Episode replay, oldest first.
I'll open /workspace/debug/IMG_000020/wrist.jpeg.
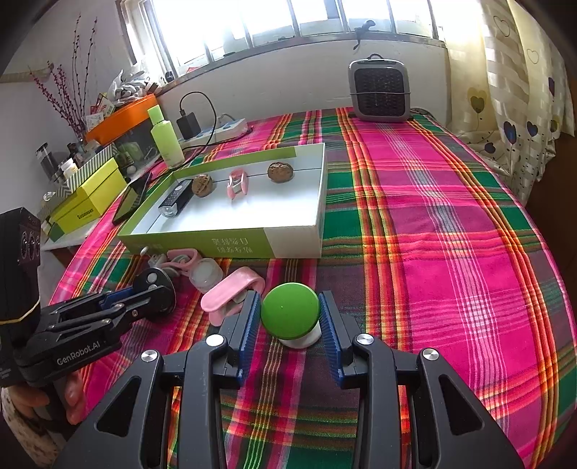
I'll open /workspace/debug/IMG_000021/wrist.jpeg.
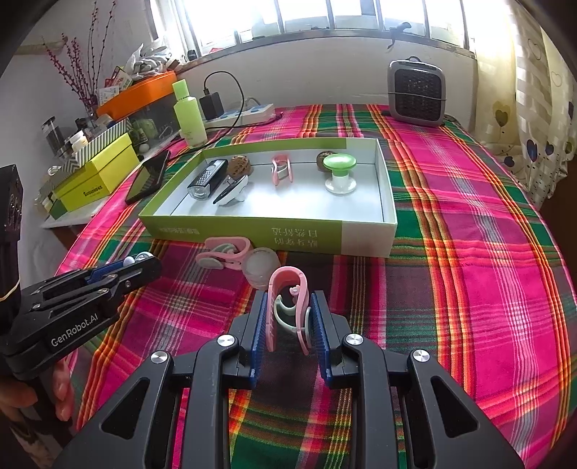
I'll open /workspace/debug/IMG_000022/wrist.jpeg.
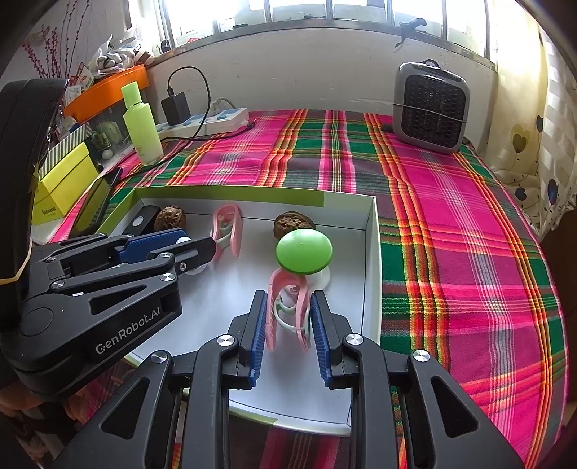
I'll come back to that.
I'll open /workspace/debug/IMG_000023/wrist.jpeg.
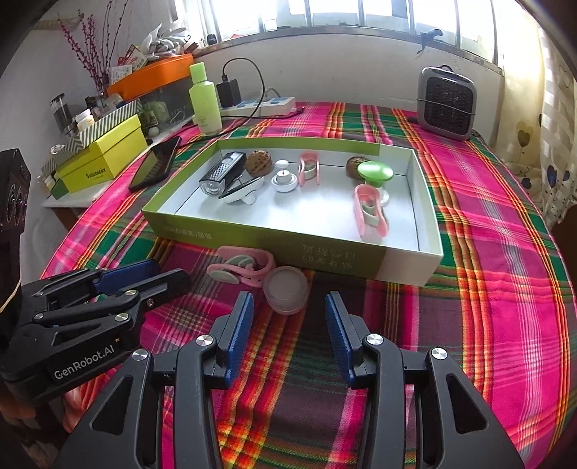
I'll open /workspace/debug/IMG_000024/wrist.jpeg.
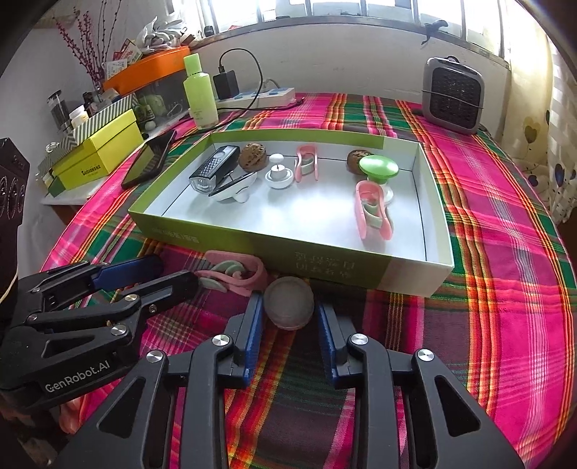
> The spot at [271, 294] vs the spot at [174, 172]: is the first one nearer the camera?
yes
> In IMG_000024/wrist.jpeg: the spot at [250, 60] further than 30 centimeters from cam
yes
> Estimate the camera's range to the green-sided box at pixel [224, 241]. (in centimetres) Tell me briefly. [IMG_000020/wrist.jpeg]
Close to 17.7 centimeters.
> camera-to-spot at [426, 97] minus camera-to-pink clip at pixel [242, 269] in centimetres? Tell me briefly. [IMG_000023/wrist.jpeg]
It's 13.0 centimeters deeper.
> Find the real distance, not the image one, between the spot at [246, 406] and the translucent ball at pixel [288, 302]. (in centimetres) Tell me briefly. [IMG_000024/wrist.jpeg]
About 6.3 centimeters, straight-line.
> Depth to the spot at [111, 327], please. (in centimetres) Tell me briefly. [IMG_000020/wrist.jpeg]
9.2 centimeters, roughly.
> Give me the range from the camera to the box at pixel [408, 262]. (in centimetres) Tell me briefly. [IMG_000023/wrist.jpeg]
Close to 11.9 centimeters.
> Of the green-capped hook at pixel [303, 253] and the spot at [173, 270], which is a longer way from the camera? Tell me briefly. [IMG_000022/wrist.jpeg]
the green-capped hook at pixel [303, 253]
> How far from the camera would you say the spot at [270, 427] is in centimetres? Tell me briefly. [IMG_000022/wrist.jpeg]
8.9 centimeters.
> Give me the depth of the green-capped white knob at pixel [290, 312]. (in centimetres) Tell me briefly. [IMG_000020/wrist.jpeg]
10.2 centimeters or so.
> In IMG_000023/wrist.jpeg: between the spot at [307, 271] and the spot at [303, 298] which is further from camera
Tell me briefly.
The spot at [307, 271], I'd say.
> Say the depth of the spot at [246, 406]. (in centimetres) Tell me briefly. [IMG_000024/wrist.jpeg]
I'd say 9.3 centimeters.
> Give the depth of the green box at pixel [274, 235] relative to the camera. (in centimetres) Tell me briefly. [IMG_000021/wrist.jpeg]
I'd say 16.5 centimeters.
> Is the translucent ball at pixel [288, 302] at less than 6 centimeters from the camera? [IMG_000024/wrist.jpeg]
no
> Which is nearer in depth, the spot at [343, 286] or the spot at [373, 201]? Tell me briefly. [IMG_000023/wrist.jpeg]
The spot at [343, 286] is nearer.
